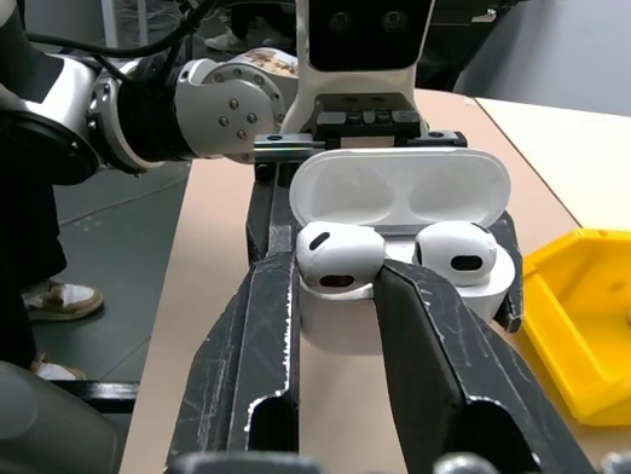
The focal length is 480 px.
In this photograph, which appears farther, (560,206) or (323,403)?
(560,206)

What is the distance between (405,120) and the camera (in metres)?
0.165

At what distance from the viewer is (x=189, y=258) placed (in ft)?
1.164

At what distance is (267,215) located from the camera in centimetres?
14.8

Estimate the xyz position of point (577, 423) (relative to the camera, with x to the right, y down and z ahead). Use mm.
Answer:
(154, 110, 280)

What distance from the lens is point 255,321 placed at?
6.9cm

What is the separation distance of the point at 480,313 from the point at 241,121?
179 mm

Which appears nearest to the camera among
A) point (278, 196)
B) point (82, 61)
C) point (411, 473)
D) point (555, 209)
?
point (411, 473)

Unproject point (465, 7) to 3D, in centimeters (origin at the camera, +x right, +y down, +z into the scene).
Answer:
(5.3, -8.1, 17.0)

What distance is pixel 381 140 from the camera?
16.6cm

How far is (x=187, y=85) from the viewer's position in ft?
0.837

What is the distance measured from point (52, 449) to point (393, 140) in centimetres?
36.8

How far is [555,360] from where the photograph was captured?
0.287m

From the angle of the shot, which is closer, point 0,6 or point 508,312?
point 508,312

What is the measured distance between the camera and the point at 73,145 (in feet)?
0.894

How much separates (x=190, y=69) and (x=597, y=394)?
28.4cm

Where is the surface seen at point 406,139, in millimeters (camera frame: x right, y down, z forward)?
(32, -34, 167)

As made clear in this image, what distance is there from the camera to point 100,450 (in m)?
0.407

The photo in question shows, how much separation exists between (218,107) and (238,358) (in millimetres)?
214

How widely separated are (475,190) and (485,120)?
1.985ft

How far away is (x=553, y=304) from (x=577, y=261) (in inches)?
1.96

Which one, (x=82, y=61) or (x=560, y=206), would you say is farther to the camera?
(x=560, y=206)

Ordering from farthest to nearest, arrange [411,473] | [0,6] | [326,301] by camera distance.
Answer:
1. [0,6]
2. [326,301]
3. [411,473]
